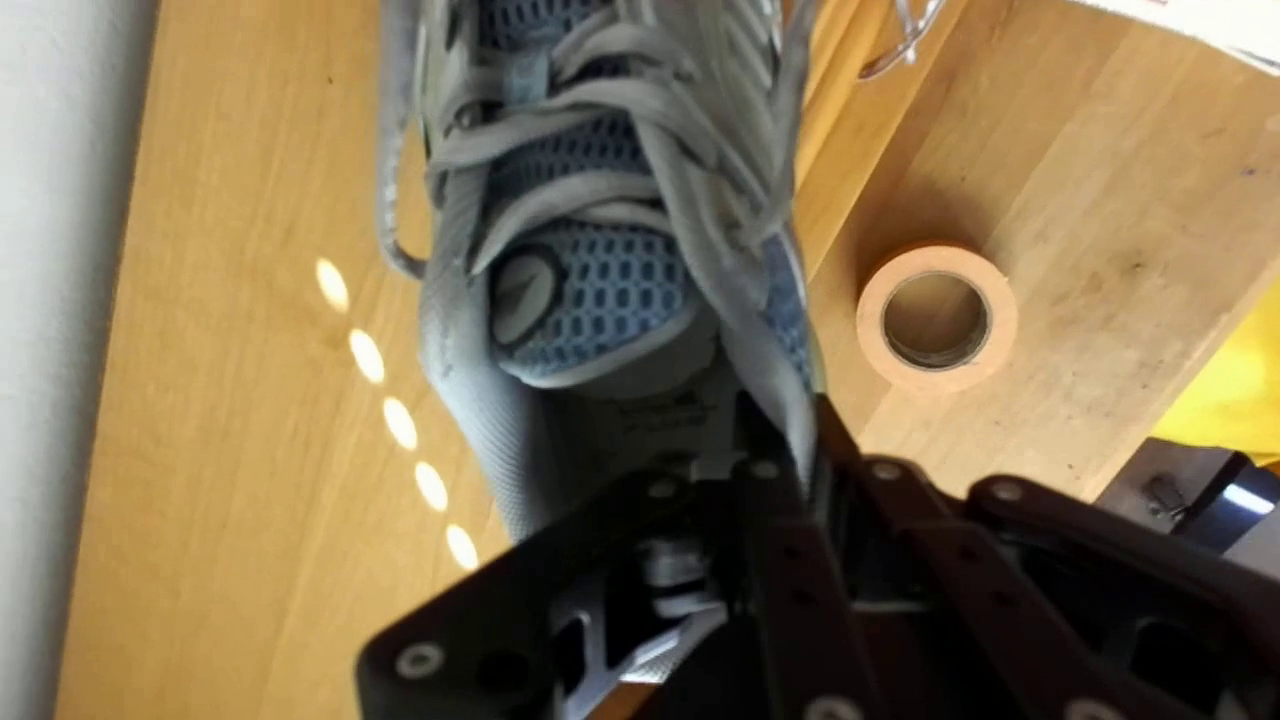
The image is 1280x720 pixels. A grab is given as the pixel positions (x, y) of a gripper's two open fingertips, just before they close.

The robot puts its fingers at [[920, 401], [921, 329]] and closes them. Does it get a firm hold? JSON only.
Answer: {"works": true}

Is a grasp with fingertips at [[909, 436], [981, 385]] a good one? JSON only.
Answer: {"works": false, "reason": "slips"}

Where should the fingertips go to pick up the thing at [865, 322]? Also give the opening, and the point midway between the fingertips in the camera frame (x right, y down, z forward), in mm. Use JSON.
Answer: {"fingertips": [[921, 318], [999, 257]], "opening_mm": 74, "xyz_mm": [251, -60, 588]}

